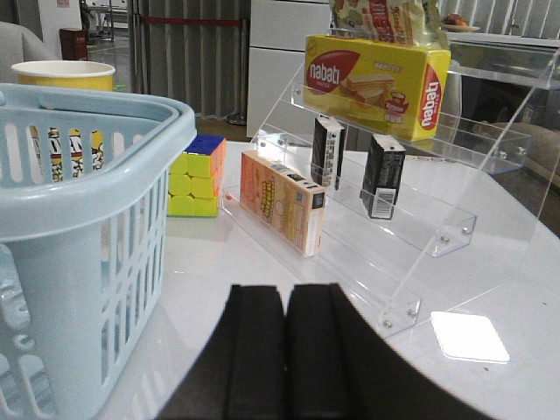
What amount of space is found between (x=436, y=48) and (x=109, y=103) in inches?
12.65

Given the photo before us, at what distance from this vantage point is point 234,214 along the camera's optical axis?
0.591 m

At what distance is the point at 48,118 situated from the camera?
1.238ft

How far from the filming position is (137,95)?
1.233ft

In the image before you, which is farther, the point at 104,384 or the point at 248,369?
the point at 104,384

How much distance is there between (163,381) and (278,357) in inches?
11.03

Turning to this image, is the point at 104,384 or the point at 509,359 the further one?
the point at 509,359

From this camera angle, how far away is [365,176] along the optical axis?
0.458 meters

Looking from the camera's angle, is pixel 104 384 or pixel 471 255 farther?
pixel 471 255

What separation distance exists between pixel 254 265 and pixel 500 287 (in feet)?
0.897

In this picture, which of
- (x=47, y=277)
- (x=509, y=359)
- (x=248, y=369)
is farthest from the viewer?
(x=509, y=359)

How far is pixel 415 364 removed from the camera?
1.189ft

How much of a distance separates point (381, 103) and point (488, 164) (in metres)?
0.135

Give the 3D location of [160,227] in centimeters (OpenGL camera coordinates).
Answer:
(-9.6, -2.3, -35.6)

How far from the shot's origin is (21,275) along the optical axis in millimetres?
208

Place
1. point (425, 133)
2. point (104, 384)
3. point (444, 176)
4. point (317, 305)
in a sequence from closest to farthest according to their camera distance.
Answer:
point (317, 305) → point (104, 384) → point (425, 133) → point (444, 176)

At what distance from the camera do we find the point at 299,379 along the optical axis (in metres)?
0.079

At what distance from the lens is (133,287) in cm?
31.3

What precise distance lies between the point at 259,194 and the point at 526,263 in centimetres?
33.8

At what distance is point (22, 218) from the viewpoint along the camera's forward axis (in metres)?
0.180

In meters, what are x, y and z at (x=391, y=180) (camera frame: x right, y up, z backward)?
(0.111, 0.019, -0.420)

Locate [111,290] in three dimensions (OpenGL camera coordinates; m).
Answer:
(-0.102, -0.056, -0.268)

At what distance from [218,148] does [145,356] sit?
30.3 cm
